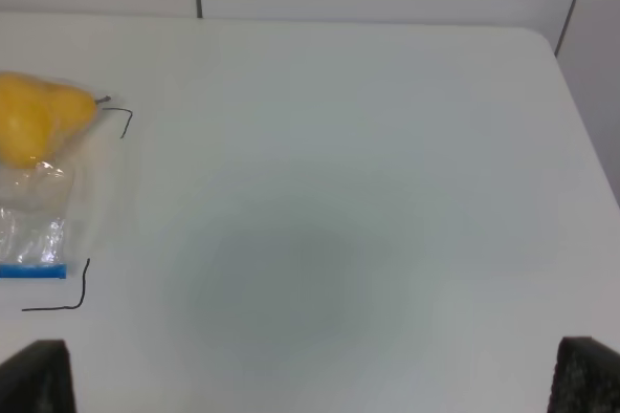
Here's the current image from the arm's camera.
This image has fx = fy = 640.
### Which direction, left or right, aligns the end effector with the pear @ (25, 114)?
left

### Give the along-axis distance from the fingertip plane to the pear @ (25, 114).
39.5 cm

